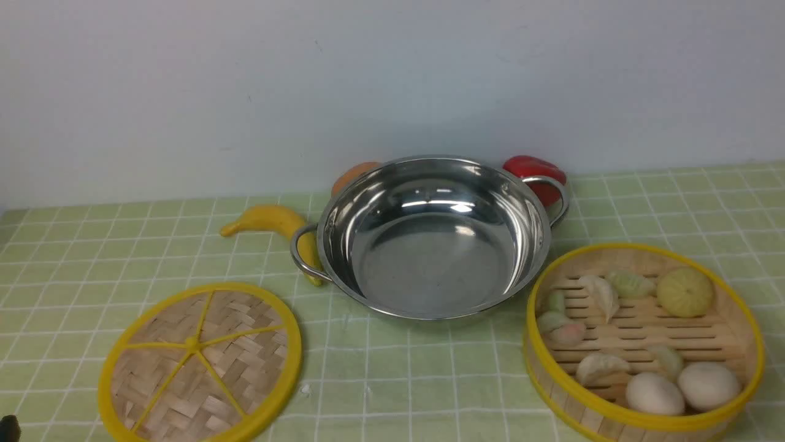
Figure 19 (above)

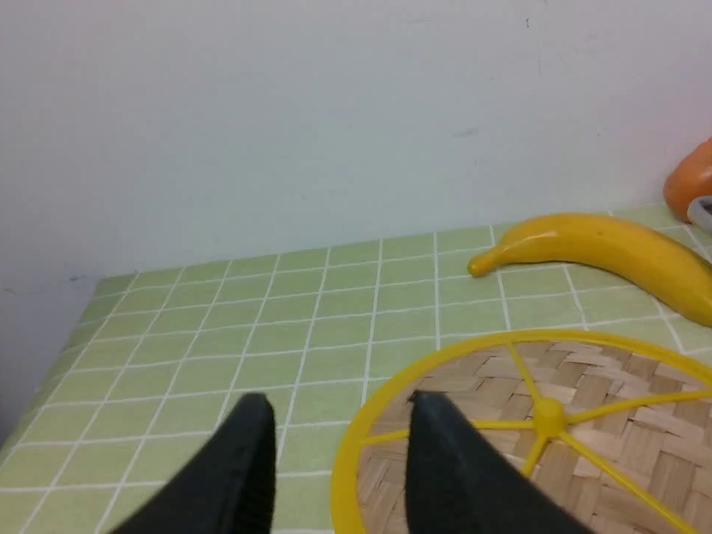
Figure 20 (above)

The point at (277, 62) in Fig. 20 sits 51.5 centimetres from the camera.
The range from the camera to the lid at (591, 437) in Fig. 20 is 31.0 centimetres.
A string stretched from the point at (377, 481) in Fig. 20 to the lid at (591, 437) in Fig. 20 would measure 10.1 centimetres.
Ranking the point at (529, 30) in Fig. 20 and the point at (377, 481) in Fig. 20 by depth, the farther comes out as the point at (529, 30) in Fig. 20.
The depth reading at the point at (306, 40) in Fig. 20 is 50.6 centimetres.
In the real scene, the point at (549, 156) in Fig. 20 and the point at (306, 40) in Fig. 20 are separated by 21.4 centimetres, point to point.
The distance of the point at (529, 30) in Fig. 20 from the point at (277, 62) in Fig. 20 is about 18.8 centimetres.
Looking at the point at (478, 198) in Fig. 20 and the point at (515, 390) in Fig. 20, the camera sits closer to the point at (515, 390) in Fig. 20.
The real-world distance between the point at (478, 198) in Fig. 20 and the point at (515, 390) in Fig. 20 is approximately 24.5 centimetres.
